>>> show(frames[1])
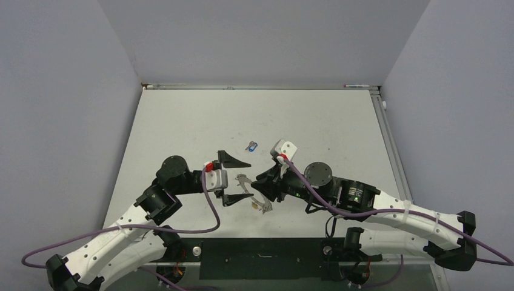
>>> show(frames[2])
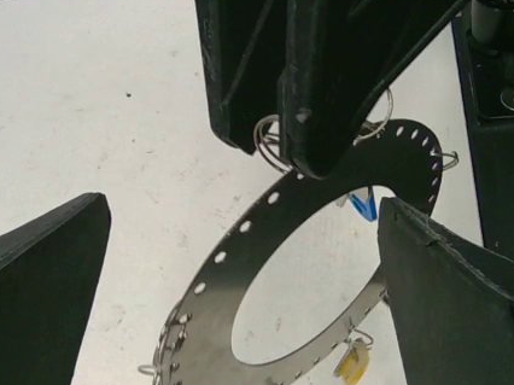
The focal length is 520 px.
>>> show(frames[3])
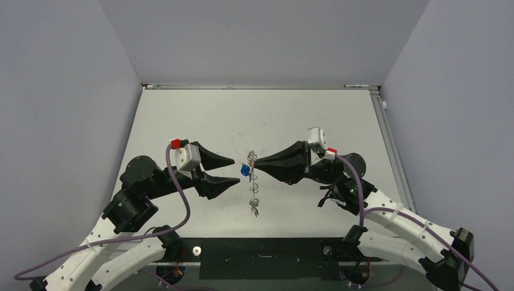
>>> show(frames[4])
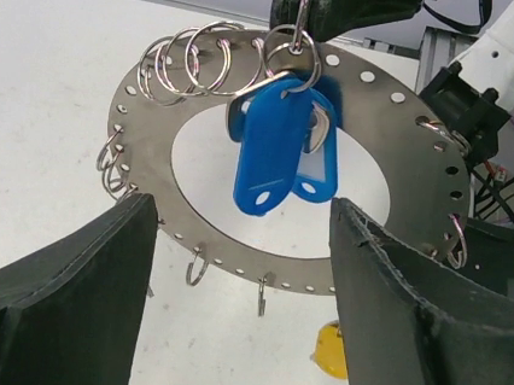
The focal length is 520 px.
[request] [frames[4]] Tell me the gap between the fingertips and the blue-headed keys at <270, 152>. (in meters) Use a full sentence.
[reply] The separation between the fingertips and the blue-headed keys at <270, 152> measures 0.020m.
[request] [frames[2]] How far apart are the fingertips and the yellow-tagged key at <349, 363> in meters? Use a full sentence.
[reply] The distance from the fingertips to the yellow-tagged key at <349, 363> is 0.255m.
